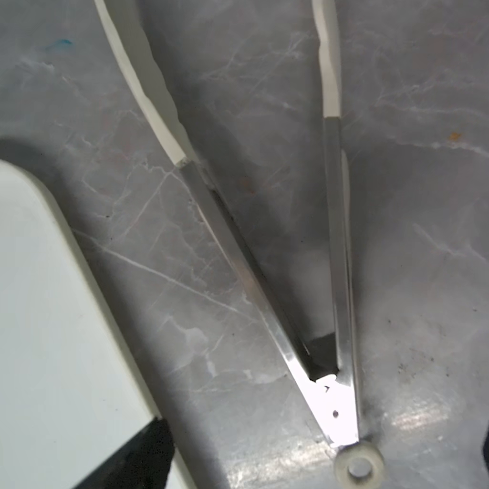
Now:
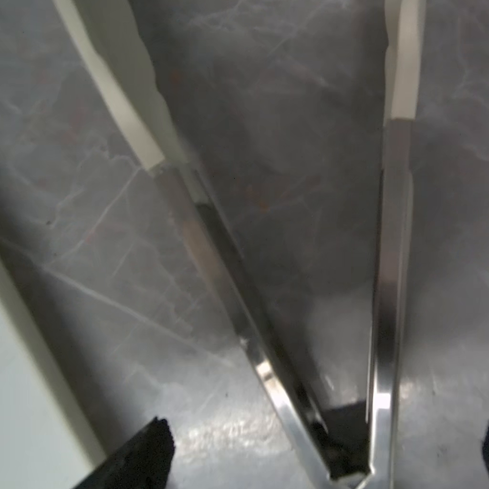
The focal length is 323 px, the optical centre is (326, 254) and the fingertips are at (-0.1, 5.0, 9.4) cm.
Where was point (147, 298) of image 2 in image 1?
[174, 265]
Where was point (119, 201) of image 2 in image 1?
[155, 197]
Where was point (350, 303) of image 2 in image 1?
[319, 254]
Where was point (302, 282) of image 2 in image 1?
[282, 243]
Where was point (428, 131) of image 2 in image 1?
[361, 129]
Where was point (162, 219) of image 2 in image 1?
[184, 206]
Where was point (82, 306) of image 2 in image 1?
[129, 274]
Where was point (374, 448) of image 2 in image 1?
[341, 353]
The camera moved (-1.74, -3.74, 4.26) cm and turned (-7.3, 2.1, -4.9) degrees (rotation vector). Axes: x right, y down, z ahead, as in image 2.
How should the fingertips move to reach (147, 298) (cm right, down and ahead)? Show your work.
Same point in image 1: (174, 265)
Lens distortion: small
Corrected for the turn = (174, 265) rotated by (7.3, -2.1, 4.9) degrees = (160, 210)
Shift in y = 210 − 298 = -88 px
Pixels from centre = 210 − 254 = -44 px
Depth = (focal length × move down − pixels from centre × move ahead) ÷ shift = (323 × (-3.74) − (-44) × 4.26) ÷ (-88) = (-1208.02 − (-187.44)) ÷ (-88) = -1020.58 ÷ (-88) = 11.6 cm
Right of the camera = (x − centre x) × depth ÷ focal length = (147 − 326) × 11.6 ÷ 323 = -6.4 cm
Down from the camera = (y − centre y) × depth ÷ focal length = (298 − 254) × 11.6 ÷ 323 = 1.6 cm
Offset = (right, down, depth) − fingertips = (-6.4, 1.6, 11.6) − (-0.1, 5.0, 9.4) = (-6.3, -3.4, 2.2) cm
Would the fingertips close on that exact spot? no
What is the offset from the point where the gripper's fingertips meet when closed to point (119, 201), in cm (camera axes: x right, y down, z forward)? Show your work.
Same point in image 1: (155, 197)
Lens distortion: small
Corrected for the turn = (155, 197) rotated by (7.3, -2.1, 4.9) degrees = (141, 136)
Shift in y = 136 − 201 = -65 px
Pixels from centre = 136 − 254 = -118 px
Depth = (focal length × move down − pixels from centre × move ahead) ÷ shift = (323 × (-3.74) − (-118) × 4.26) ÷ (-65) = (-1208.02 − (-502.68)) ÷ (-65) = -705.34 ÷ (-65) = 10.9 cm
Right of the camera = (x − centre x) × depth ÷ focal length = (119 − 326) × 10.9 ÷ 323 = -7.0 cm
Down from the camera = (y − centre y) × depth ÷ focal length = (201 − 254) × 10.9 ÷ 323 = -1.8 cm
Offset = (right, down, depth) − fingertips = (-7.0, -1.8, 10.9) − (-0.1, 5.0, 9.4) = (-6.9, -6.8, 1.5) cm
Would the fingertips close on that exact spot? no
